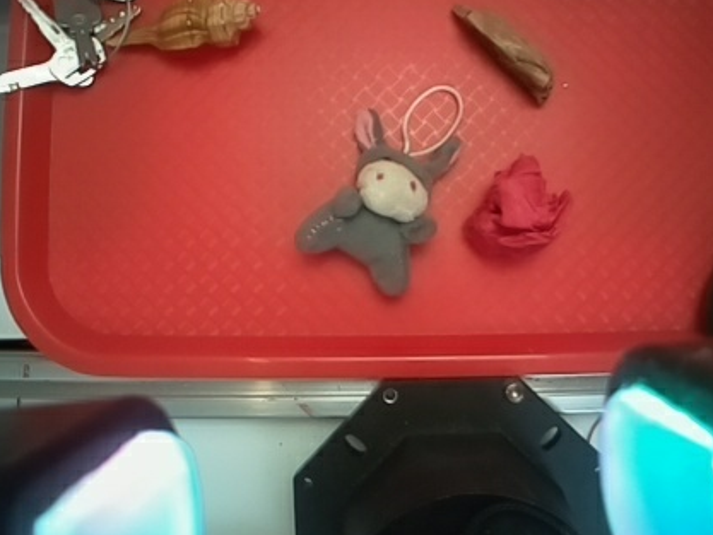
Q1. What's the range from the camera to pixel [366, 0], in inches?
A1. 11.8 in

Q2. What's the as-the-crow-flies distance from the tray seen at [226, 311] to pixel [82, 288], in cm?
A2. 7.9 cm

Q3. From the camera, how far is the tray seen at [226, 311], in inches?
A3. 12.0 in

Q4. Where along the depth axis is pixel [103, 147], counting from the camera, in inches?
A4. 12.2 in

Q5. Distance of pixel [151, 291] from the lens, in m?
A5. 0.307 m

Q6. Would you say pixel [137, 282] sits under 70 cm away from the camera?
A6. yep

